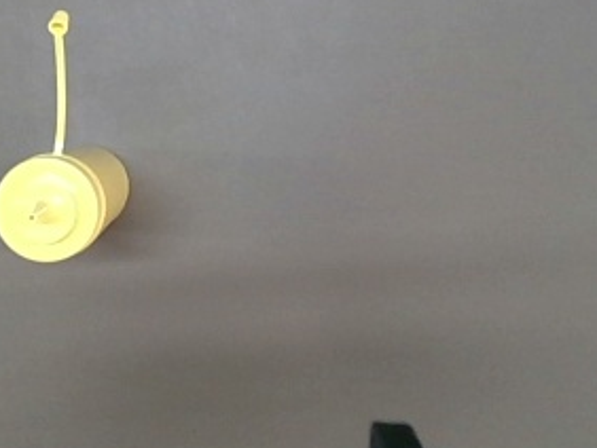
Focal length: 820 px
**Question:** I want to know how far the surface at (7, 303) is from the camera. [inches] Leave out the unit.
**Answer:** 25

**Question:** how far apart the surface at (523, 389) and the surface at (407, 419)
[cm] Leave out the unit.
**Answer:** 9

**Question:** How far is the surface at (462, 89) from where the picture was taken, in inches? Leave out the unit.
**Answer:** 25

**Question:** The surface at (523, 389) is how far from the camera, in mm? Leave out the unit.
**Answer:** 673

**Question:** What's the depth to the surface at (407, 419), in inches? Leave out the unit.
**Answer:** 26

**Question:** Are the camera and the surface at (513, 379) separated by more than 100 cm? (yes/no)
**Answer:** no

